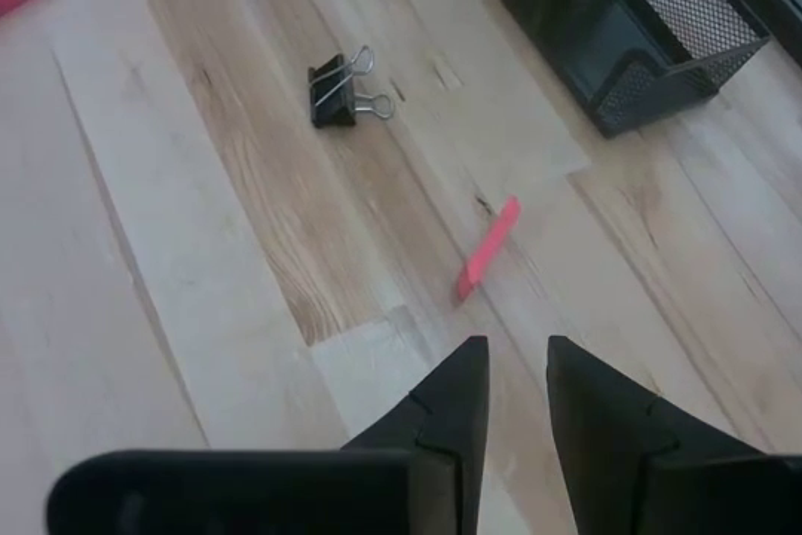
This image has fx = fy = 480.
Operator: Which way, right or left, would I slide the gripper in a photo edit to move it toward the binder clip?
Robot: left
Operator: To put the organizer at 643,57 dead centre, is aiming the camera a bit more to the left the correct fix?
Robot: no
